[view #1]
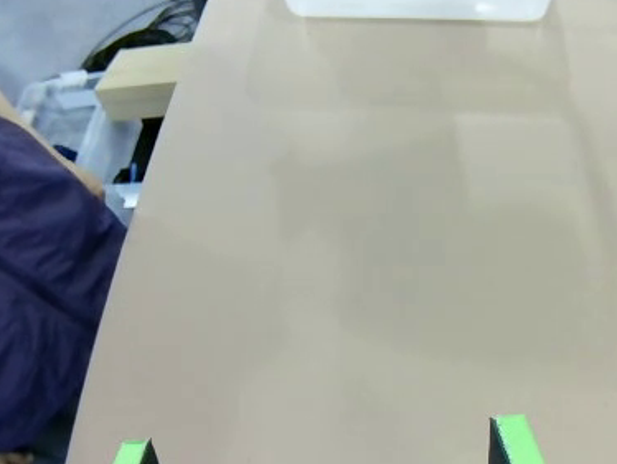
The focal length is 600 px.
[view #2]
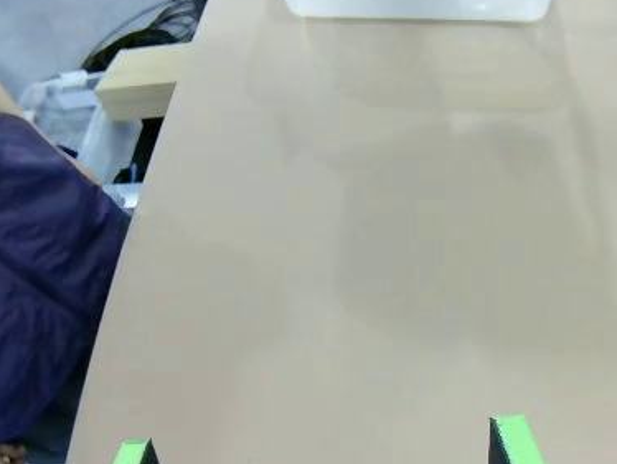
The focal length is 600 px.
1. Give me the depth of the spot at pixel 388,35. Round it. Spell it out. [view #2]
Sixty-three centimetres.
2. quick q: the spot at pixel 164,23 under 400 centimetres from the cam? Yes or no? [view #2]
Yes.
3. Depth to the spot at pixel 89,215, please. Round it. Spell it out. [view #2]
Sixty-four centimetres.
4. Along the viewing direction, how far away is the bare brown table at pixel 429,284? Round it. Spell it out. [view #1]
Forty-nine centimetres.
